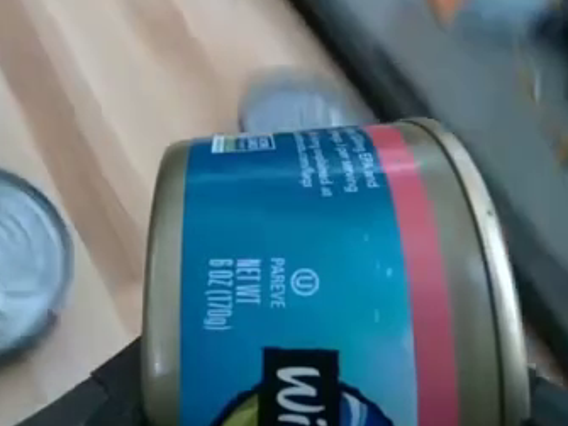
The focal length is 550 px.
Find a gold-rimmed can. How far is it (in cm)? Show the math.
Position in the image: (331, 345)
Edge pixels: (143, 329), (523, 329)
Size in the image = 523 - 143 = 380 px
Physical size ≈ 4.7 cm
Distance = focal length * physical size / size in the image = 550 * 4.7 / 380 = 6.8 cm
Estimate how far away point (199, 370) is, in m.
0.07
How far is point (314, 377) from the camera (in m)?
0.07
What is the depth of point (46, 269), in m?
0.22
